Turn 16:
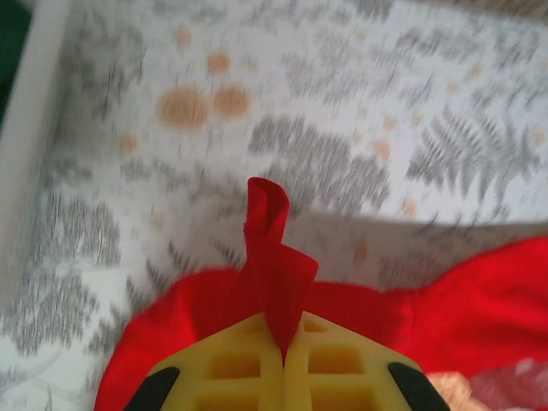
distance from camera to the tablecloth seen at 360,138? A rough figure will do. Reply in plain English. The depth is 30 cm.
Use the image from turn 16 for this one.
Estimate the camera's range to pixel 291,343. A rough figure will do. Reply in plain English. Pixel 291,343 sits about 7 cm away.
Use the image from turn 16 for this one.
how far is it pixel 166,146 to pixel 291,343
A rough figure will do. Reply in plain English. ~23 cm
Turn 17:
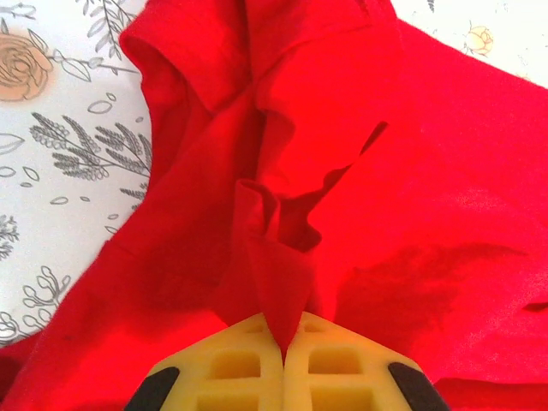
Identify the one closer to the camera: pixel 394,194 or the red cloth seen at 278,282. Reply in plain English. I'd say the red cloth seen at 278,282.
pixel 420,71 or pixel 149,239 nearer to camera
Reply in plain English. Pixel 149,239 is closest.
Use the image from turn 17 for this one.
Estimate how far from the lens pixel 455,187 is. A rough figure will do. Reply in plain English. Somewhere near 15 cm.
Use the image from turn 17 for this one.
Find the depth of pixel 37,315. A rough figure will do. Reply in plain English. 13 cm, roughly.
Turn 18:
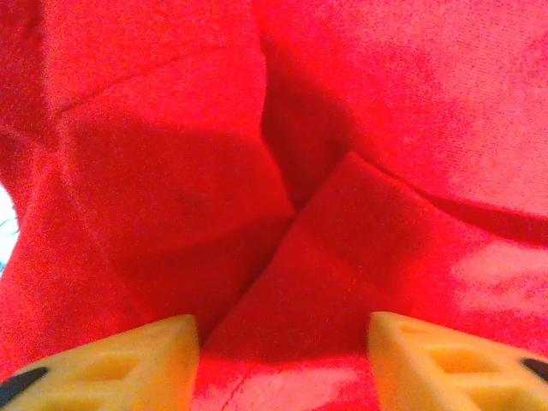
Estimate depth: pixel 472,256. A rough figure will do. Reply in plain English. That's 9 cm.
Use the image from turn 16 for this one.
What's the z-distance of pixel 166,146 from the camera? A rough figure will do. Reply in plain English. Its depth is about 26 cm.
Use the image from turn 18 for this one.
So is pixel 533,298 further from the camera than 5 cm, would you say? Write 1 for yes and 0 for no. 1
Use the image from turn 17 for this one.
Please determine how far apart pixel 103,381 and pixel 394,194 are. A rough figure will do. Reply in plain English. About 13 cm apart.
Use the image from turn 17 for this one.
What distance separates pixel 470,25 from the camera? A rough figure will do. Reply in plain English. Estimated at 18 cm.
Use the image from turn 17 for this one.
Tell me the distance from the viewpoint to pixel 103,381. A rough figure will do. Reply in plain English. Roughly 11 cm.
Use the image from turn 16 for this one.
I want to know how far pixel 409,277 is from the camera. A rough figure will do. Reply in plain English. The camera is 28 cm from pixel 409,277.
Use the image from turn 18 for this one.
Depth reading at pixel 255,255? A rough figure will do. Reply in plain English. About 9 cm.
